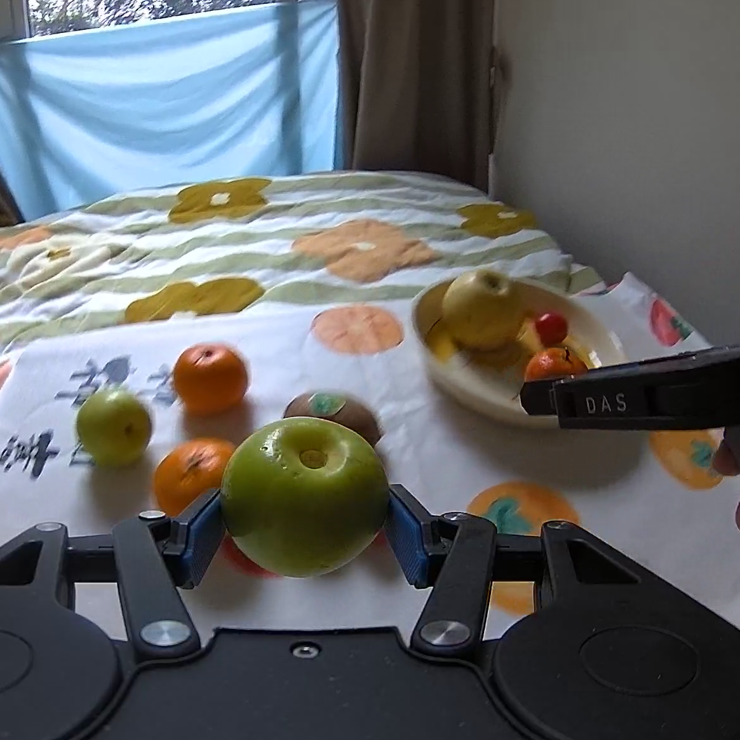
If the photo were cut vertically halfway between the green fruit at (481, 305) and the kiwi, would the kiwi be on the left or right piece?
=> left
In a left-right flipped copy of this picture, which side would the round green apple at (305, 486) be on relative to the green fruit at (481, 305), left or right?
=> right
After a quarter turn clockwise of the image, which of the green fruit at (481, 305) or the round green apple lies closer to the right edge?
=> the green fruit
If a torch held at the camera lights two identical objects, which ends up lit more strongly, the round green apple or the green fruit at (481, 305)?
=> the round green apple
